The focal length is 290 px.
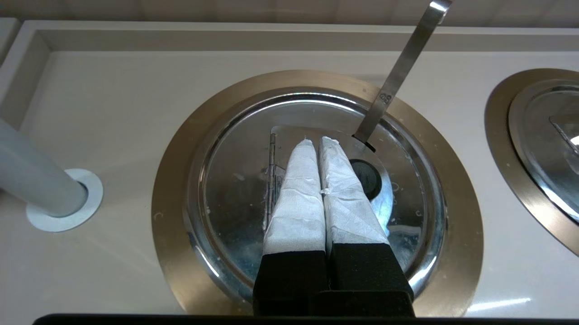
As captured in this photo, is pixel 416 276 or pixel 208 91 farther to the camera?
pixel 208 91

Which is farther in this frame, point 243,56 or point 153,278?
point 243,56

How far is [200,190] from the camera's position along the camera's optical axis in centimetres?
26.5

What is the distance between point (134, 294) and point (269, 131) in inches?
7.37

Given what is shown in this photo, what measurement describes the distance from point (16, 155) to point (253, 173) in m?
0.168

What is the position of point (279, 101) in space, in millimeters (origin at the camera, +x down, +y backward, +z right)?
(-72, -328, -12)

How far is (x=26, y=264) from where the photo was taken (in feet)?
0.721

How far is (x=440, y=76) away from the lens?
0.382 m

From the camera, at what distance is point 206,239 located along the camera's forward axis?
0.242 metres

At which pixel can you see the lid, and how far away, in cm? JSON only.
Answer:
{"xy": [226, 199], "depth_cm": 26.3}

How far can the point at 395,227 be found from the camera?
0.862ft

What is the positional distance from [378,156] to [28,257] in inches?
12.33

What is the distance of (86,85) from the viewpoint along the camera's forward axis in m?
0.315

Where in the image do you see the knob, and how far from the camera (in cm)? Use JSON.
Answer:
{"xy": [368, 178], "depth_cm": 26.3}

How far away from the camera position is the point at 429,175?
0.970 ft

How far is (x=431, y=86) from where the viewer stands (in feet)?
1.221

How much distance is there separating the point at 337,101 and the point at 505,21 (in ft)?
0.889

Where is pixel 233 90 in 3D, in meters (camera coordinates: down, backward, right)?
(-0.086, -0.329, -0.064)
